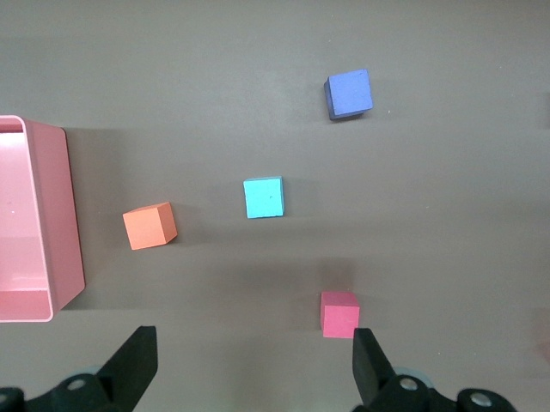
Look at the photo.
- What is the current distance between the fingertips and the blue block at (346, 89) (inches)?
- 16.8 inches
